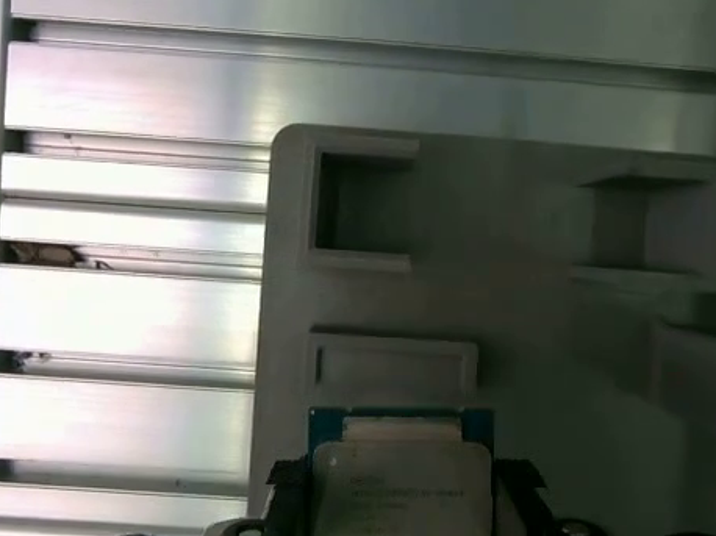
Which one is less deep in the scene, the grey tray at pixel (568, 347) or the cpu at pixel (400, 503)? The cpu.
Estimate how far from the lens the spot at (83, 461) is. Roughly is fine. 23 centimetres.
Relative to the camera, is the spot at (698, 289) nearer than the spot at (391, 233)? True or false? True.
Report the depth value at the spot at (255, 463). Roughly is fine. 22 centimetres.
